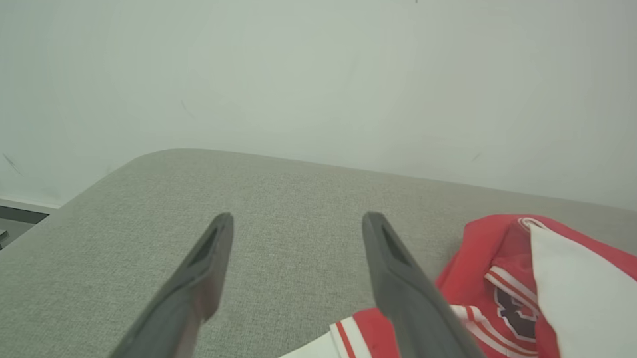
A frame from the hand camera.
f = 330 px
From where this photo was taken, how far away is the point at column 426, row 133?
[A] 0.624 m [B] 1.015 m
[A]
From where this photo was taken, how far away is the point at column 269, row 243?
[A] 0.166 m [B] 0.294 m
[B]
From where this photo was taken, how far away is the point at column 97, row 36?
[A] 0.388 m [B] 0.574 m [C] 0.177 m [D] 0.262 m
[B]
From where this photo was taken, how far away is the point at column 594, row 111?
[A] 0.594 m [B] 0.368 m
[A]
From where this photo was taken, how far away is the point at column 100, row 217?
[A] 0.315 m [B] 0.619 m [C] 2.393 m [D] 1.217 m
[A]
